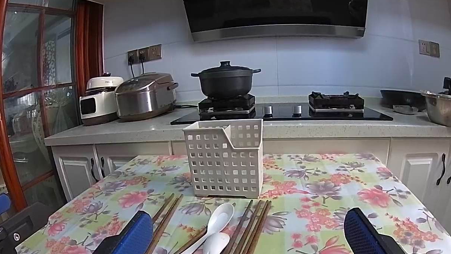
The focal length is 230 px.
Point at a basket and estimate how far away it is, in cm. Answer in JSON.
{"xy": [224, 149], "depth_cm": 43.6}
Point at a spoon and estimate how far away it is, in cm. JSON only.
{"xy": [221, 215], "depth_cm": 38.1}
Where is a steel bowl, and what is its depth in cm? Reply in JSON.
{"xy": [446, 110], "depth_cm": 58.6}
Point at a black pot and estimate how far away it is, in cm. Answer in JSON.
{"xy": [224, 82], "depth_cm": 88.8}
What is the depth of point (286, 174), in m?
0.57
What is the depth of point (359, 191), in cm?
45.3
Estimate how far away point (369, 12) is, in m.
1.02
